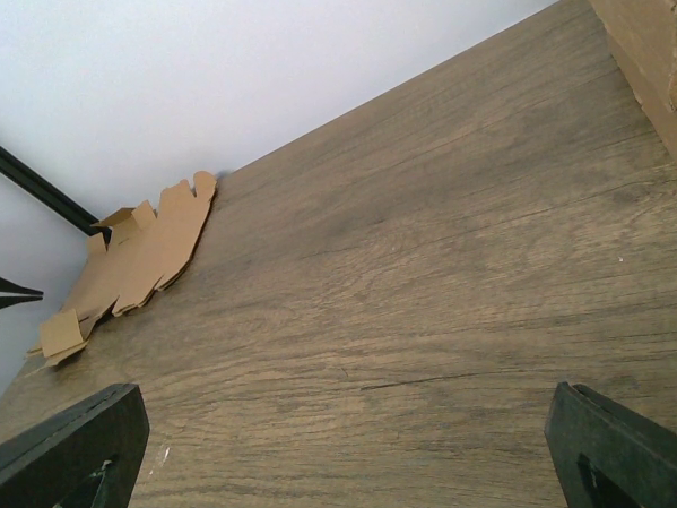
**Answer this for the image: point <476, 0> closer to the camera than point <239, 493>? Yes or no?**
No.

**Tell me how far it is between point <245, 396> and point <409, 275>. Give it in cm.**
15.9

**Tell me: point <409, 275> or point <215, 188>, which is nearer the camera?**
point <409, 275>

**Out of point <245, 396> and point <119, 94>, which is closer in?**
point <245, 396>

